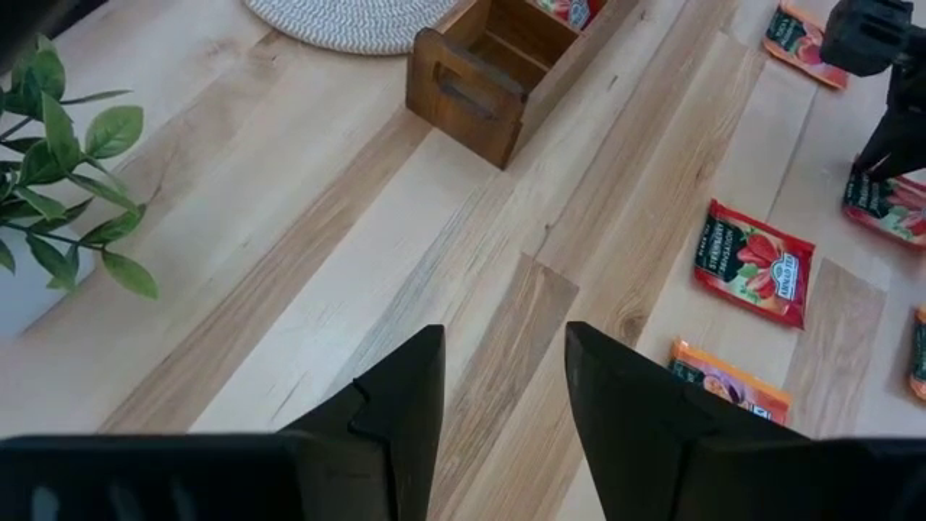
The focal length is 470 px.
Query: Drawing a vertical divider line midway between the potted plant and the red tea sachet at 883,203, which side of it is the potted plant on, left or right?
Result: left
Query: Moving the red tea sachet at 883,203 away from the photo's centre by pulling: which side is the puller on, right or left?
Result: right
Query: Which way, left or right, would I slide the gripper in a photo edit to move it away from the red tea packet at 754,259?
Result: left
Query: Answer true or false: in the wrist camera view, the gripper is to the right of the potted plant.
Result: true
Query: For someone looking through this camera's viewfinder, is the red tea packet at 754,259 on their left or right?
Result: right
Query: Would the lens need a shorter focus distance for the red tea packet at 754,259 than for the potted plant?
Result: no
